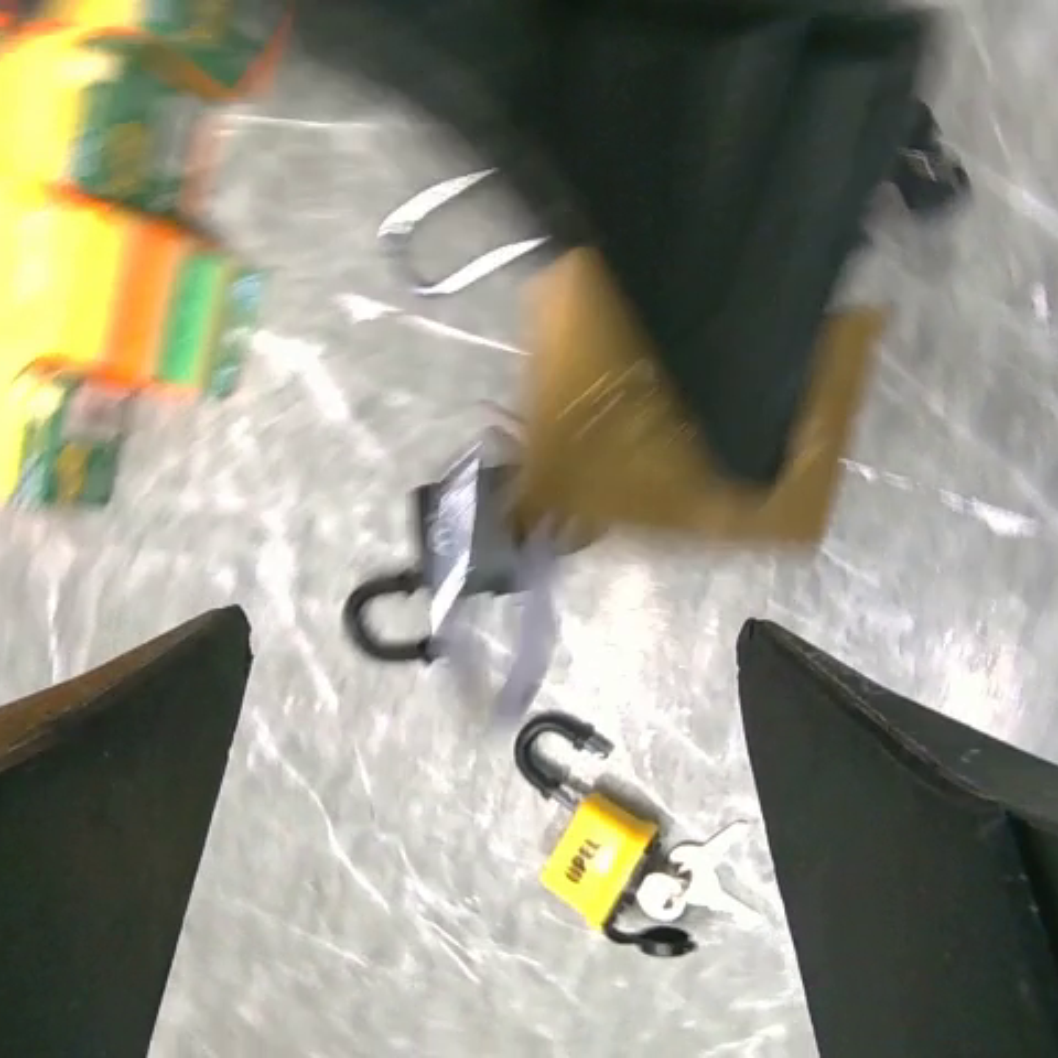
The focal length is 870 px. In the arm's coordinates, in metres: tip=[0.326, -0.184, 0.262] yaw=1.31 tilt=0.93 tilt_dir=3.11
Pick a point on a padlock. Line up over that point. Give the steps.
Padlock: pixel (596, 869)
Where the gripper would land: (678, 583)
Gap right in the image ≈ -0.030 m
Gap up in the image ≈ -0.123 m
Image right, in the arm's axes = (cos(yaw), sin(yaw)) = (cos(1.31), sin(1.31)) = (0.258, 0.966)
Image up, in the arm's axes = (-sin(yaw), cos(yaw)) = (-0.966, 0.258)
Move = gap right * image right + gap up * image up = -0.030 * (0.258, 0.966) + (-0.123) * (-0.966, 0.258) = (0.111, -0.061) m
Target = tip + move = (0.326, -0.184) + (0.111, -0.061) = (0.437, -0.245) m
Length of the move = sqrt(0.111^2 + (-0.061)^2) = 0.127 m
Lined up before the move (within 0.02 m)? 0.127 >= 0.02, so no
